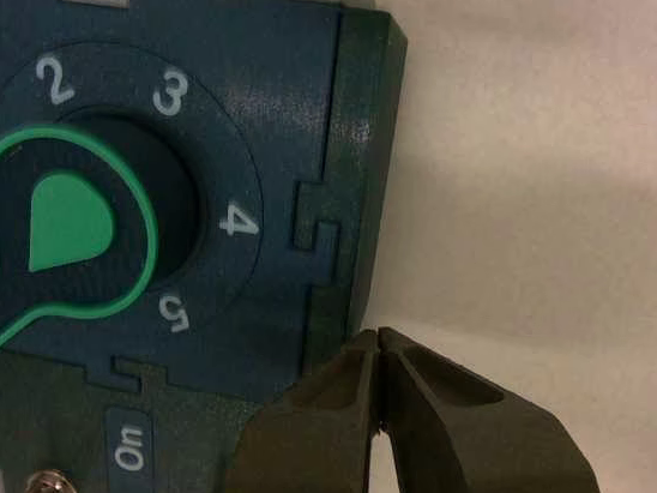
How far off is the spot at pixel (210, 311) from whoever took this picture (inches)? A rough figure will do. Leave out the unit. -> 5
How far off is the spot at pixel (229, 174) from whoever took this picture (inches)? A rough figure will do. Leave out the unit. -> 5
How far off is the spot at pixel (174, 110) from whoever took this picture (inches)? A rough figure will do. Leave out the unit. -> 5
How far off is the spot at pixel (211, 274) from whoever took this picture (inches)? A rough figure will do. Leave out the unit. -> 5
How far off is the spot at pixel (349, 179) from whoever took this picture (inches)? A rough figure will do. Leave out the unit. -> 4
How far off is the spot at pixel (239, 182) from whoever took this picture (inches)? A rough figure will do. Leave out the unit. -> 5
